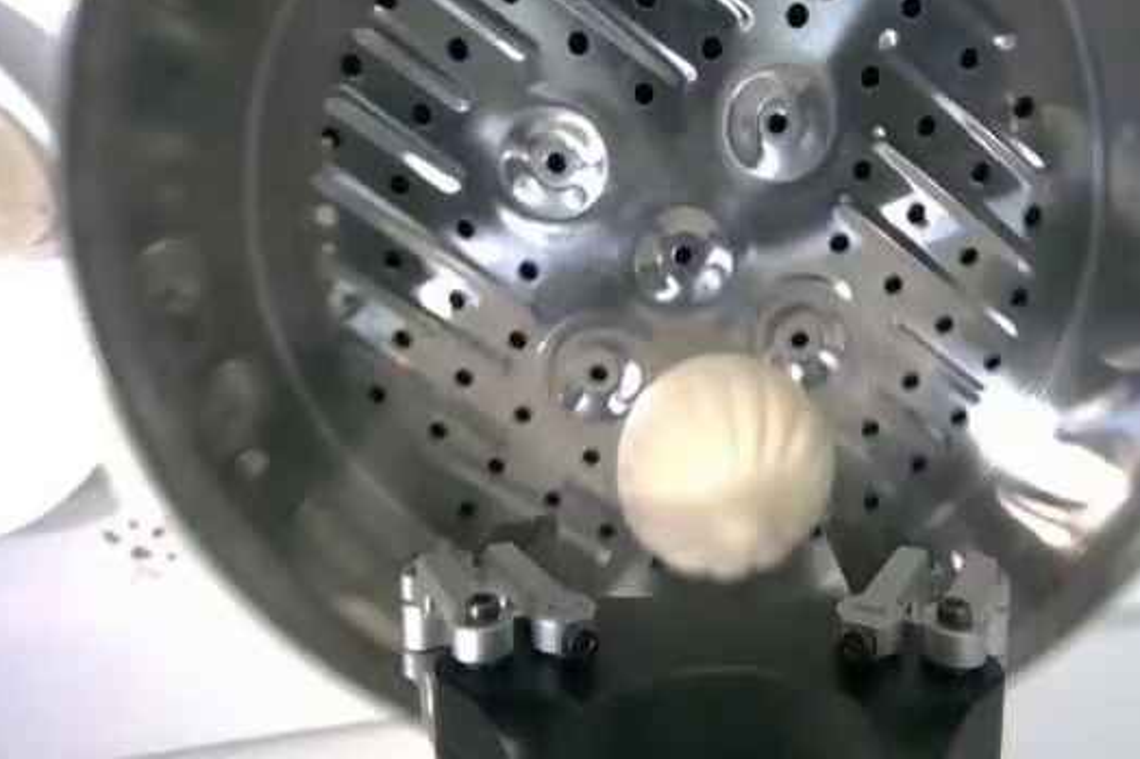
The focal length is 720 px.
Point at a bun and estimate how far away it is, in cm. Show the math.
Location: (727, 466)
Edges: (709, 576), (741, 355)
Size in the image = sqrt((741 - 709)^2 + (576 - 355)^2) = 223 px
True size ≈ 7.4 cm
Depth = focal length * true size / size in the image = 720 * 7.4 / 223 = 23.9 cm
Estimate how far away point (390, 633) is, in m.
0.213
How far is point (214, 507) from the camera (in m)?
0.195
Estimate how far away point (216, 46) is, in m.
0.194
